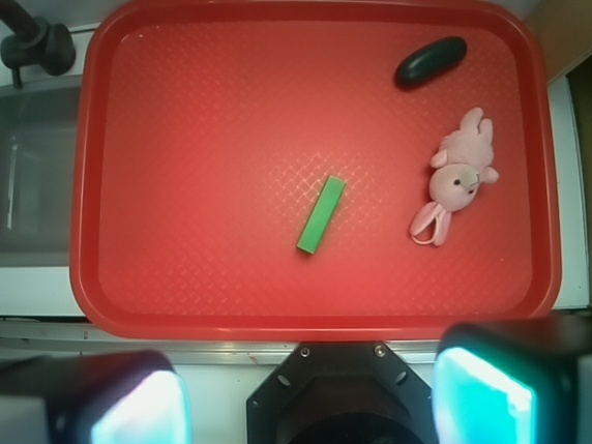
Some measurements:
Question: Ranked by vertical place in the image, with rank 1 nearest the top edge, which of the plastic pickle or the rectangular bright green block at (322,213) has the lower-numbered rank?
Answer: the plastic pickle

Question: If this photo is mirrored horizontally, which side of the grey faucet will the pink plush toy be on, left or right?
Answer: left

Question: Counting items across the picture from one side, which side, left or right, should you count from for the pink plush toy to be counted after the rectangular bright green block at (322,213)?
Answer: left

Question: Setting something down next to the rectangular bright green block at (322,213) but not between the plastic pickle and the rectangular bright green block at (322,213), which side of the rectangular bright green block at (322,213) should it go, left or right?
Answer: left

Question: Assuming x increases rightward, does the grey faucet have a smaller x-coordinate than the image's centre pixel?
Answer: yes

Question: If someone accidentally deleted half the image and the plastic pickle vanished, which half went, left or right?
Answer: right

